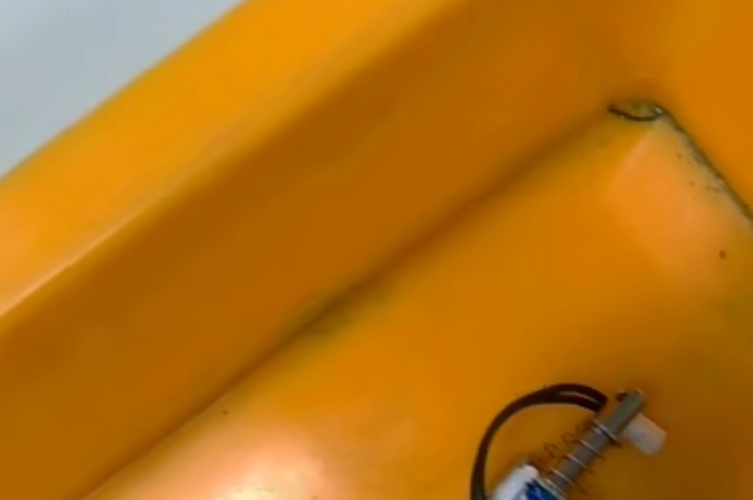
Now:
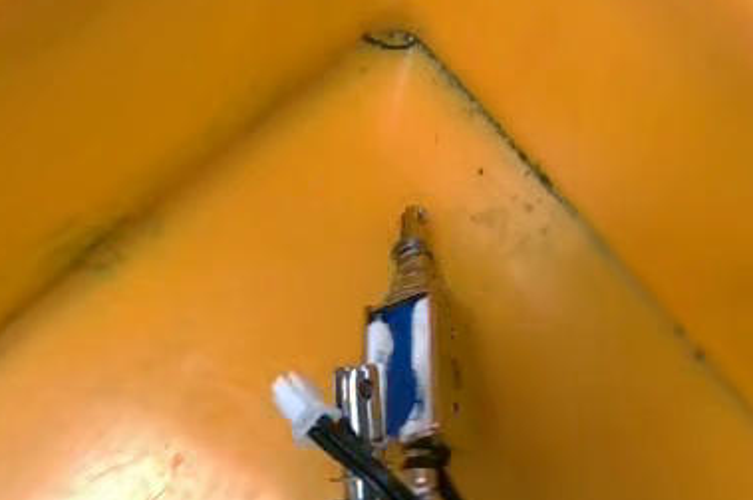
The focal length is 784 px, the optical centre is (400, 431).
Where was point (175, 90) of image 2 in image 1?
[432, 171]
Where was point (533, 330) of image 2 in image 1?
out of view
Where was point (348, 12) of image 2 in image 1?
[602, 87]
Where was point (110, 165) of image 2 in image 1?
[357, 242]
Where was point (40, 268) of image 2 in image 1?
[274, 334]
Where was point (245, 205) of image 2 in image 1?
[473, 277]
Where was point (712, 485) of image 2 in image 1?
out of view
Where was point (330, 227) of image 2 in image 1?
[559, 304]
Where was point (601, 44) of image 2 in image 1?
out of view
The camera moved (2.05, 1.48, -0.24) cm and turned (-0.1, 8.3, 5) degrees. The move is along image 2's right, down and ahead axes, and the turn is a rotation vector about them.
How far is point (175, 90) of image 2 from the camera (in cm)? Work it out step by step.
Match in image 1: (432, 171)
Lens distortion: small
With the camera's turn undone = (432, 171) rotated by (0.1, -8.3, -5) degrees = (295, 171)
Parallax in x = 295 - 175 = 120 px
Pixels from centre = 295 - 400 = -105 px
Depth = (focal length * move right - pixels from centre * move ahead) / parallax = (784 * 2.05 - (-105) * (-0.24)) / 120 = (1607.2 - 25.2) / 120 = 1582 / 120 = 13.2 cm
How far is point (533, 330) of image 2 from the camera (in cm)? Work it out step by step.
Match in image 1: out of view, so can't triangulate
Depth ~ 16.0 cm
